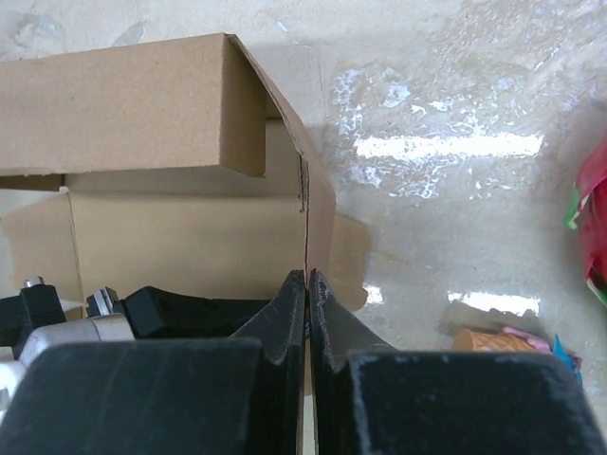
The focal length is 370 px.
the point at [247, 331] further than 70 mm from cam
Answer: Yes.
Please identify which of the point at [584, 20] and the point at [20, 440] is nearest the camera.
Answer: The point at [20, 440].
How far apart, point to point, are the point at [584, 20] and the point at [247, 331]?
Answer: 243 mm.
